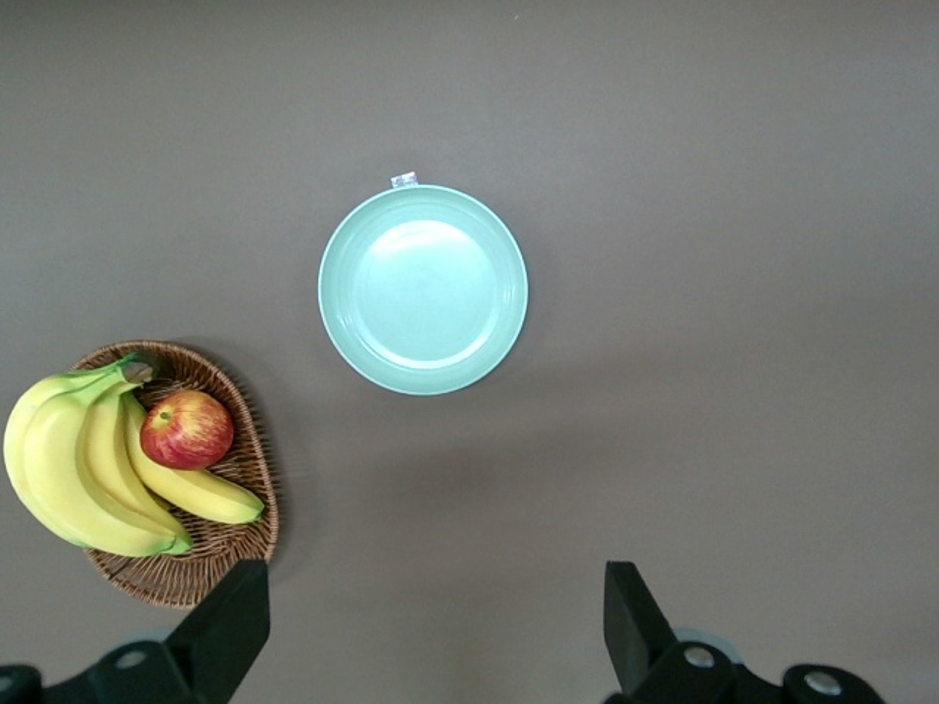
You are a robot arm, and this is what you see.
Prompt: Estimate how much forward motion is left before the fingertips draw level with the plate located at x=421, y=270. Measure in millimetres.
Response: Close to 396 millimetres.

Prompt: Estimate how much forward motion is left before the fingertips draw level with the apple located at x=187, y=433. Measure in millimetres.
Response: Close to 343 millimetres.

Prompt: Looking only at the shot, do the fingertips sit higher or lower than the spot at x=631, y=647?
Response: In the shot, the fingertips appear higher than the spot at x=631, y=647.

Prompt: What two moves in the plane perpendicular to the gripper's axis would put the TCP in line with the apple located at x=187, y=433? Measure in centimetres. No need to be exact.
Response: It's 25 centimetres left and 4 centimetres down.

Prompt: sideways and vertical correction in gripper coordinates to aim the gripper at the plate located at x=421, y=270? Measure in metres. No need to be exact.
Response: Move the gripper 0.04 metres left and 0.11 metres up.

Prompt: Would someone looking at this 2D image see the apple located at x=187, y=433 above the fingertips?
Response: Yes.

